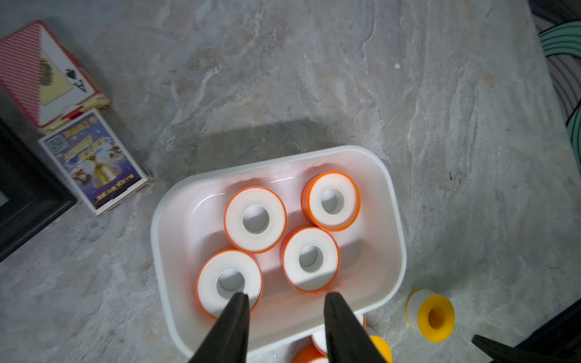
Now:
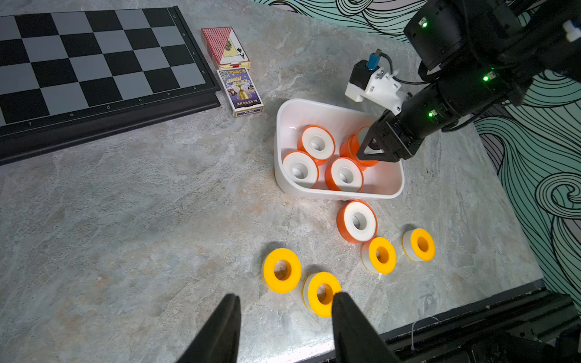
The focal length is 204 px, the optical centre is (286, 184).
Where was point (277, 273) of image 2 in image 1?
out of view
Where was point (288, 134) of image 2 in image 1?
[207, 210]
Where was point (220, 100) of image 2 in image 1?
[74, 189]
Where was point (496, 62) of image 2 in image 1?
moved
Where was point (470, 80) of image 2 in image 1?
moved
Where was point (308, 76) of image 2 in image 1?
[228, 68]
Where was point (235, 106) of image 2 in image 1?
[95, 205]
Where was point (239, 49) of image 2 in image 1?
[70, 72]
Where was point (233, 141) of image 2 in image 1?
[118, 257]
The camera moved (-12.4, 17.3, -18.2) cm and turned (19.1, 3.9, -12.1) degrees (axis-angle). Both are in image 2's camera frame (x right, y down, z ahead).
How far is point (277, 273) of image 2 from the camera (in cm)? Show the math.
Match in image 1: out of view, so can't triangulate
Depth ≈ 31.8 cm
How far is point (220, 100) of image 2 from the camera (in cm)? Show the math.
Match in image 1: (74, 189)
Lens distortion: small
Without the rotation = (74, 189) rotated by (-19.1, -3.9, 12.1) degrees = (33, 210)
Disparity in x = 33 − 220 = -187 px
Pixels from centre = 33 − 286 = -253 px
Depth = (focal length × move right − pixels from centre × move ahead) ÷ disparity = (204 × (-12.4) − (-253) × (-18.2)) ÷ (-187) = (-2529.6 − 4604.6) ÷ (-187) = -7134.2 ÷ (-187) = 38.2 cm
